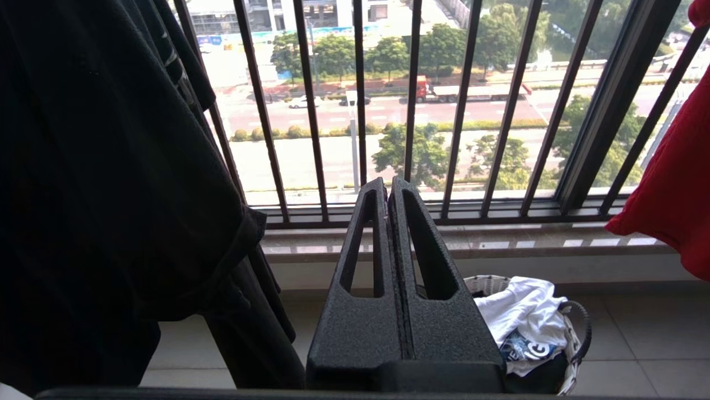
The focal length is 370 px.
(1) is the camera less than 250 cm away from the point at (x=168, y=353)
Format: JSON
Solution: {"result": true}
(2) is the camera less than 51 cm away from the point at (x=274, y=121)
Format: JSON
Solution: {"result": false}
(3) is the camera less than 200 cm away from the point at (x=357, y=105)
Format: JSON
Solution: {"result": true}
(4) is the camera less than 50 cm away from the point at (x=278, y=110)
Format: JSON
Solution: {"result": false}
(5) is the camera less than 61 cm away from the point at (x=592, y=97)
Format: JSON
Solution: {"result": false}
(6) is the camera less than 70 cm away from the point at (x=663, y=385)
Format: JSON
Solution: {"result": false}
